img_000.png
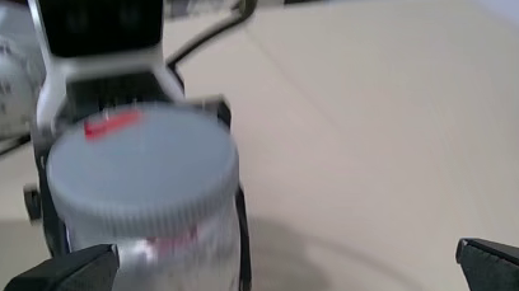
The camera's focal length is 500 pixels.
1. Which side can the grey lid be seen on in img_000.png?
left
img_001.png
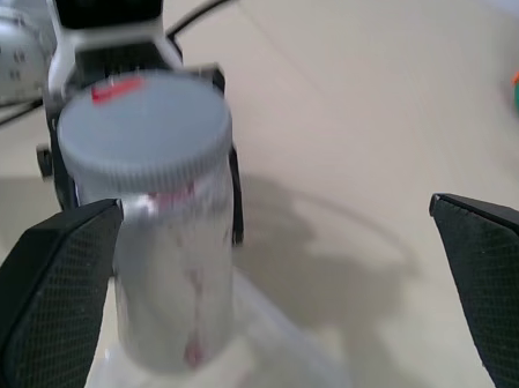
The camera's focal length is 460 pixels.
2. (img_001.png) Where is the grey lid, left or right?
left
